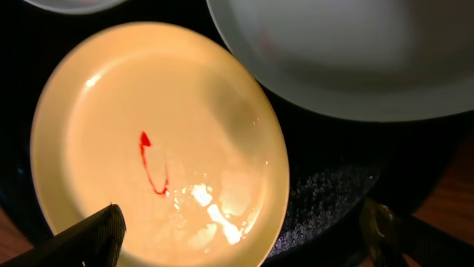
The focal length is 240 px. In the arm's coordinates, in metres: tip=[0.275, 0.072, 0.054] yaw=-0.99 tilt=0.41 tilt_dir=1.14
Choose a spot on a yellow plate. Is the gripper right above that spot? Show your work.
Yellow plate: at (152, 99)
Where the gripper would land: (256, 181)
Offset right in the image ≈ -0.073 m
Offset up in the image ≈ 0.051 m
Image right, in the arm's axes = (cos(yaw), sin(yaw)) = (cos(-0.99), sin(-0.99)) = (0.549, -0.836)
Image up, in the arm's axes = (-sin(yaw), cos(yaw)) = (0.836, 0.549)
Move = offset right · image right + offset up · image up = -0.073 · (0.549, -0.836) + 0.051 · (0.836, 0.549) = (0.003, 0.089) m
Goal = tip + move = (0.275, 0.072) + (0.003, 0.089) = (0.278, 0.161) m
Length of the move = √(0.003² + 0.089²) = 0.089 m
Lined up (within 0.02 m)? 0.089 ≥ 0.02, so no
